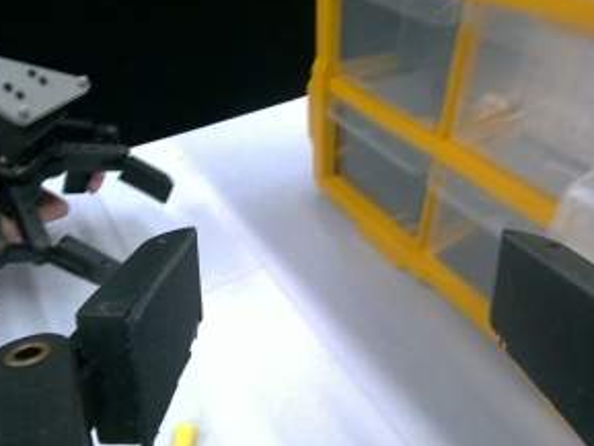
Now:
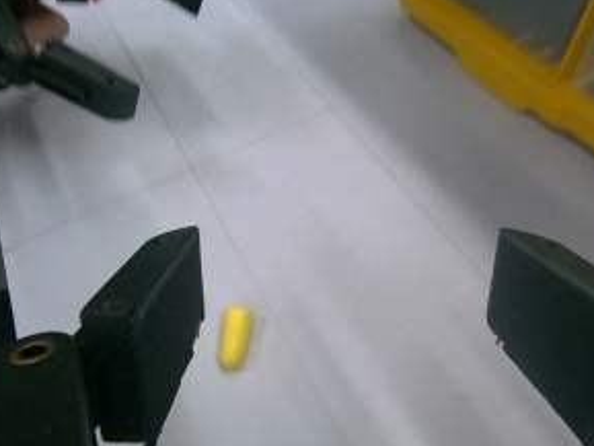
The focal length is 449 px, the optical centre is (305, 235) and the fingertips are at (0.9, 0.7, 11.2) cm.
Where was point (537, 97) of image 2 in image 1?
[407, 260]
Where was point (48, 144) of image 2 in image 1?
[41, 292]
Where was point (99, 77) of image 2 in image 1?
[96, 259]
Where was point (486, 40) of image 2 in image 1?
[373, 217]
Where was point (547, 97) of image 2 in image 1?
[413, 262]
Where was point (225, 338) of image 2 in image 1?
out of view
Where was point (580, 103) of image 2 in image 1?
[433, 267]
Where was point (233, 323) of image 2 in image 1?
[181, 437]
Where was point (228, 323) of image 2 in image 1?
[177, 437]
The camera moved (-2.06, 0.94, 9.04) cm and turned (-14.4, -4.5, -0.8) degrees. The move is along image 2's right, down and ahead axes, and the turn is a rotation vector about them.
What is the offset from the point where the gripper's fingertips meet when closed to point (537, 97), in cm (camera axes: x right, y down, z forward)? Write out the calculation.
Match in image 1: (407, 260)
Lens distortion: small
Without the rotation = (407, 260) rotated by (14.4, 4.5, 0.8) degrees = (448, 147)
Disparity in x = 448 - 537 = -89 px
Pixels from centre = 448 - 305 = 143 px
Depth = (focal length · move right - pixels from centre · move ahead) / disparity = (449 · (-2.06) - 143 · 9.04) / (-89) = (-924.94 - 1292.72) / (-89) = -2217.66 / (-89) = 24.9 cm
Right of the camera = (x - centre x) · depth / focal length = (537 - 305) · 24.9 / 449 = 12.9 cm
Down from the camera = (y - centre y) · depth / focal length = (97 - 235) · 24.9 / 449 = -7.7 cm
Offset = (right, down, depth) - fingertips = (12.9, -7.7, 24.9) - (0.9, 0.7, 11.2) = (12.0, -8.4, 13.7) cm
Between the fingers? no
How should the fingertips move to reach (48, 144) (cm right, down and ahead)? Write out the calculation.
Match in image 1: (41, 292)
Lens distortion: small
Without the rotation = (41, 292) rotated by (14.4, 4.5, 0.8) degrees = (86, 175)
Disparity in x = 86 - 48 = 38 px
Pixels from centre = 86 - 305 = -219 px
Depth = (focal length · move right - pixels from centre · move ahead) / disparity = (449 · (-2.06) - (-219) · 9.04) / 38 = (-924.94 - (-1979.76)) / 38 = 1054.82 / 38 = 27.8 cm
Right of the camera = (x - centre x) · depth / focal length = (48 - 305) · 27.8 / 449 = -15.9 cm
Down from the camera = (y - centre y) · depth / focal length = (144 - 235) · 27.8 / 449 = -5.6 cm
Offset = (right, down, depth) - fingertips = (-15.9, -5.6, 27.8) - (0.9, 0.7, 11.2) = (-16.8, -6.3, 16.6) cm
Between the fingers? no
